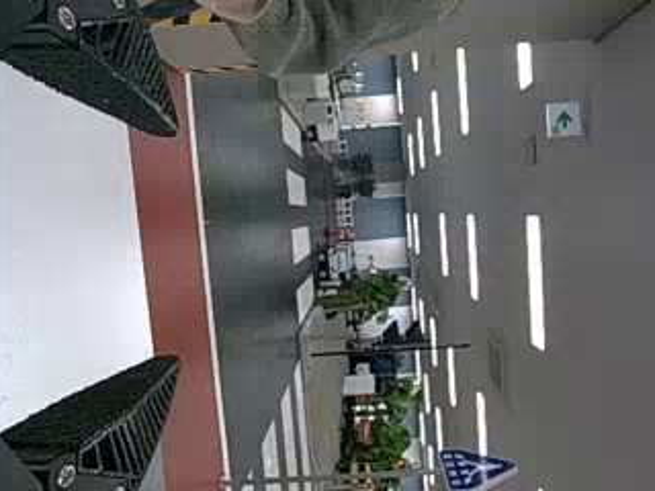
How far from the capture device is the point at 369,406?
1184.1 cm

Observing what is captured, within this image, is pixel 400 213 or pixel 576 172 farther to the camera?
pixel 400 213

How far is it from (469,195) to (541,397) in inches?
124.87

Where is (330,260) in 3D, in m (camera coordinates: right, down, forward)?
(0.082, 0.328, 9.593)

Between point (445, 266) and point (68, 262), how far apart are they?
8.39m

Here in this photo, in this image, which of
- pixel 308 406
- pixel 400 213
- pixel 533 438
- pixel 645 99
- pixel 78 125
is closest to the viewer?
pixel 78 125

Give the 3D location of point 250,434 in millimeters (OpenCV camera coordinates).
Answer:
(-662, 1650, 3914)

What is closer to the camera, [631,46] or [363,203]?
[631,46]

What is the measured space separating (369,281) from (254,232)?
5.25 meters

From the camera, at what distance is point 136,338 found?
633 mm

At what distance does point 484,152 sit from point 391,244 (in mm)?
5635

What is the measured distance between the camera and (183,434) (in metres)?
2.65

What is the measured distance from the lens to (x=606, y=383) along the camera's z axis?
2899 millimetres

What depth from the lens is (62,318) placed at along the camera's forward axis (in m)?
0.50

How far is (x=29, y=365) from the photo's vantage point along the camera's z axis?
1.467 ft

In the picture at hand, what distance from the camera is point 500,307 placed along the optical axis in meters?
5.23

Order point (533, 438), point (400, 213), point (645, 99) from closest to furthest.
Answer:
point (645, 99) < point (533, 438) < point (400, 213)

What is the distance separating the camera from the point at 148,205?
243.8cm

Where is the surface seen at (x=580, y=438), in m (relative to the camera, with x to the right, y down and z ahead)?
(1.990, 1.524, 3.360)

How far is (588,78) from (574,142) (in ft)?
1.50

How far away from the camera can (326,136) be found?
900.4 centimetres

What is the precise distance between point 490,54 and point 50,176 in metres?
5.32
